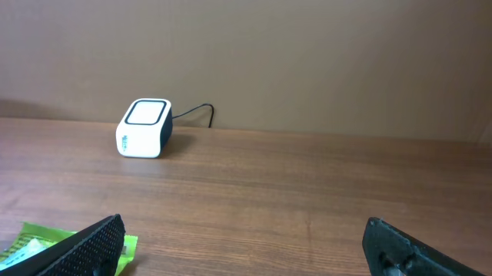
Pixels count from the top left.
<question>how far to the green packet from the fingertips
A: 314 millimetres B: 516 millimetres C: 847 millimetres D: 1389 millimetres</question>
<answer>A</answer>
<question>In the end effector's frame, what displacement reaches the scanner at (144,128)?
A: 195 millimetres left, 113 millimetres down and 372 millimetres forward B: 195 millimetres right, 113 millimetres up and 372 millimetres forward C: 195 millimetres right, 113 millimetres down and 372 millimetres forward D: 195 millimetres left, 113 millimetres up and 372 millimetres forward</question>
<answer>A</answer>
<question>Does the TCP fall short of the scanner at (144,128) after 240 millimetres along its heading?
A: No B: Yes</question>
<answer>B</answer>
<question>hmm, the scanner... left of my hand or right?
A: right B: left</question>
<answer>B</answer>
